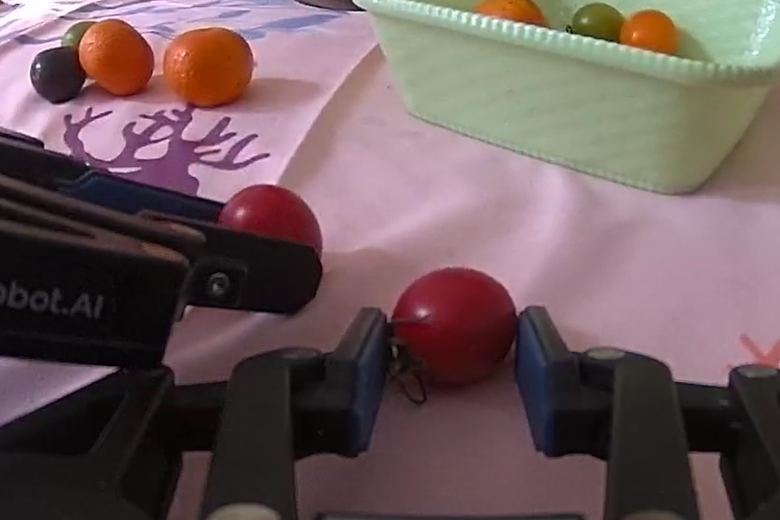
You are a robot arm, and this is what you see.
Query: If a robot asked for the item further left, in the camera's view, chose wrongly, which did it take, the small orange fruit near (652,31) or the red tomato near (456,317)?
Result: the small orange fruit
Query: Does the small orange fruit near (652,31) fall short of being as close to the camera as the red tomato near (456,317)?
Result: yes
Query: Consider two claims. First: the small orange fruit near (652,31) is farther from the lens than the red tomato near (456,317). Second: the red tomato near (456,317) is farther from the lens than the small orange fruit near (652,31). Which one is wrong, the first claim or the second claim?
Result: the second claim
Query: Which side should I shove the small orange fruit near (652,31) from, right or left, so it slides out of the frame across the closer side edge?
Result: left
